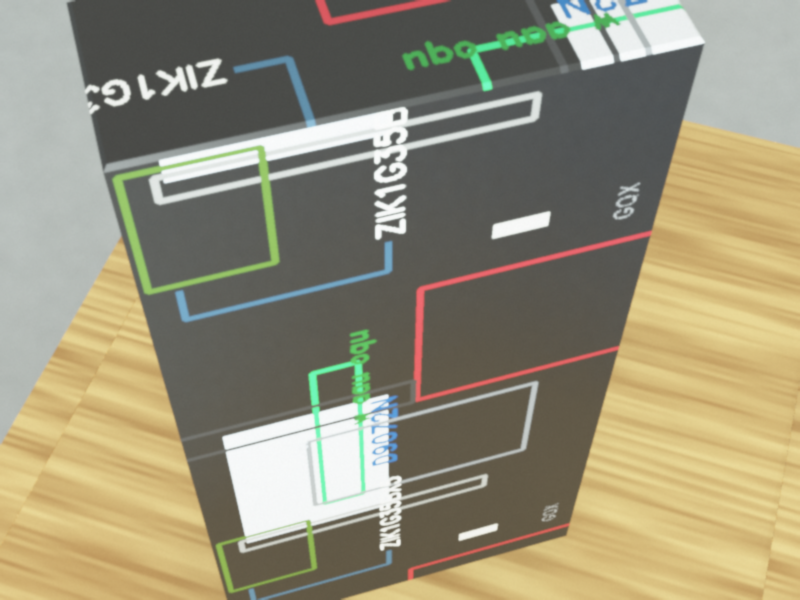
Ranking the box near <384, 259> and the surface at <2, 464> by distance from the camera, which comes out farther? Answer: The more distant is the surface at <2, 464>.
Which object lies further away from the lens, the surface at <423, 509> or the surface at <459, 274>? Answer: Looks like the surface at <423, 509>.
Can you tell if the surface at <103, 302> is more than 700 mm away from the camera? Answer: No
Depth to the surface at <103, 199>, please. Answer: That's 2024 mm.
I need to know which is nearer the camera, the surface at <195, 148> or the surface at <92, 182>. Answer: That would be the surface at <195, 148>.
